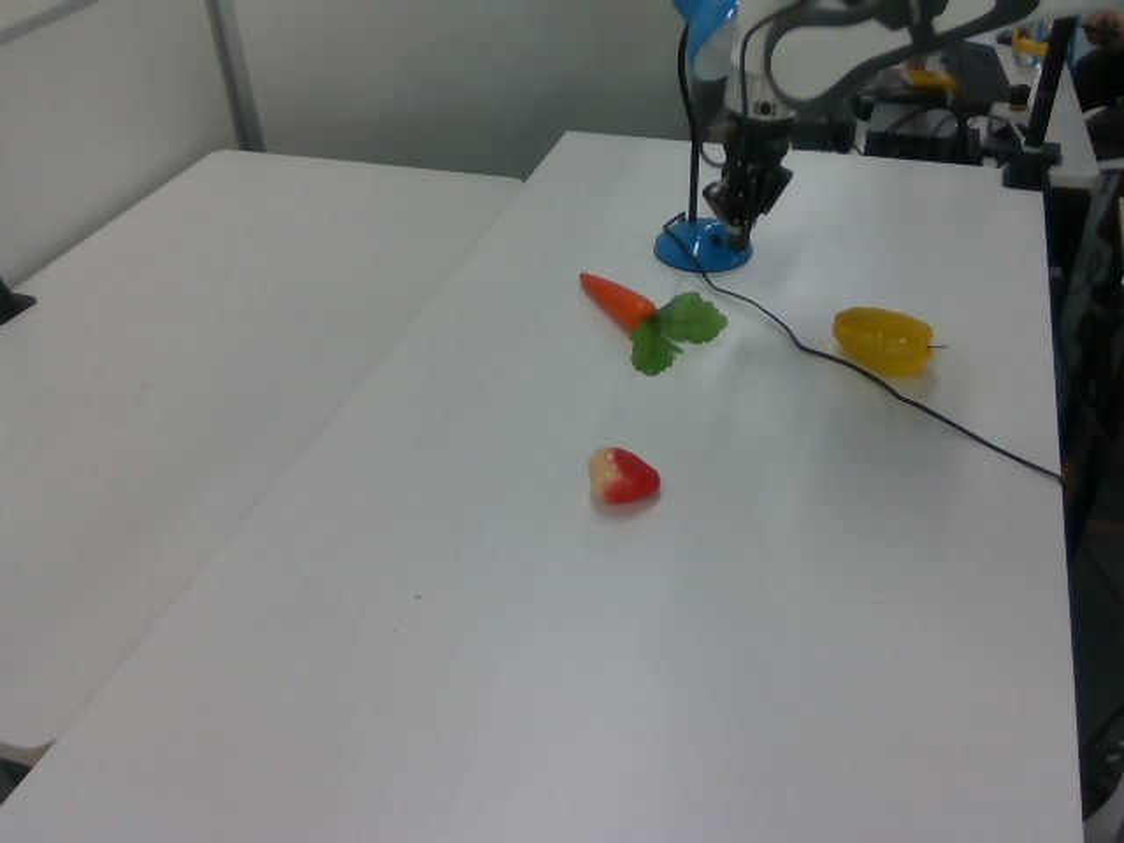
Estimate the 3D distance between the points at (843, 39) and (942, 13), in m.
0.09
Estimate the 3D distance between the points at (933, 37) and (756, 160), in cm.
27.5
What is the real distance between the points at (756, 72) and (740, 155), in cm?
9.7
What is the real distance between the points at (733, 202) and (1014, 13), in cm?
40.2
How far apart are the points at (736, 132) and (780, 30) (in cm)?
18.1
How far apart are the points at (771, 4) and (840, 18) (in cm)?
12.6
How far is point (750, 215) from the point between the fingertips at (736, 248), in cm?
4.9
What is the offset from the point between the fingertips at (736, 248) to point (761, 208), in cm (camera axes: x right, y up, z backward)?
2.5, 4.4, 2.7
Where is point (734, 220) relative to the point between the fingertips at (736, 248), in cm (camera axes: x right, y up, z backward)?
-1.1, 2.4, 5.4
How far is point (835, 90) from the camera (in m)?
1.00
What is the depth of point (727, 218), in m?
1.23
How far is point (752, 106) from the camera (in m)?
1.14
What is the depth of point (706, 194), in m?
1.21
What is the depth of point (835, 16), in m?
0.97
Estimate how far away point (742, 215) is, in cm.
124.6
